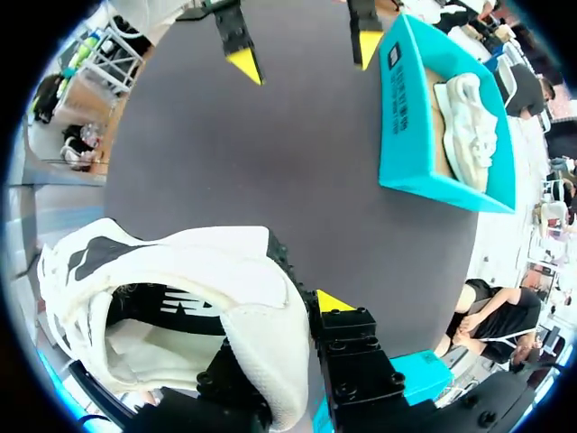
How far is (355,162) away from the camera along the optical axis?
1.018ft

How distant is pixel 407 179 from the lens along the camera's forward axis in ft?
0.746

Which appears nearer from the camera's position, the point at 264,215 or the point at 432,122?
the point at 432,122

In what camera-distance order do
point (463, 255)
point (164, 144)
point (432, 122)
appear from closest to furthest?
1. point (432, 122)
2. point (164, 144)
3. point (463, 255)

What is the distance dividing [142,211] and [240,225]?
0.232 meters

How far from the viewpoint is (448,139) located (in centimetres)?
28.7

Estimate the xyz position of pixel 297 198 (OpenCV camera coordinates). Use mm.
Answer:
(-6, -38, 311)

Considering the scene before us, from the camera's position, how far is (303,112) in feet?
0.974

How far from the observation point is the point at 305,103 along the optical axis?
29.5 centimetres

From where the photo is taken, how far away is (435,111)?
30.0cm

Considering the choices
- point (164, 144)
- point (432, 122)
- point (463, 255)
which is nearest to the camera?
point (432, 122)

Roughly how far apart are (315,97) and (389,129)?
0.145 metres

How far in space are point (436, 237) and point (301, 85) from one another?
414 millimetres

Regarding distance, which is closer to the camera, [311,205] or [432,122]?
[432,122]

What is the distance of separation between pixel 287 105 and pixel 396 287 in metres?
0.410

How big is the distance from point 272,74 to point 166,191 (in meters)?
0.307

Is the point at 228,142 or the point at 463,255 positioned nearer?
the point at 228,142

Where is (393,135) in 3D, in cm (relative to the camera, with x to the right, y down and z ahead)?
(15.0, -14.1, 26.2)

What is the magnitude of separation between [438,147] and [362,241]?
0.887 ft

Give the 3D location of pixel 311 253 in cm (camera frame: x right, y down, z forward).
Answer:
(1.7, 5.4, 32.2)

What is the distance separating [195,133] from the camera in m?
0.289

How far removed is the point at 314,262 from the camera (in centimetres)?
32.3

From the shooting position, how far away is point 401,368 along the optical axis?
0.316m
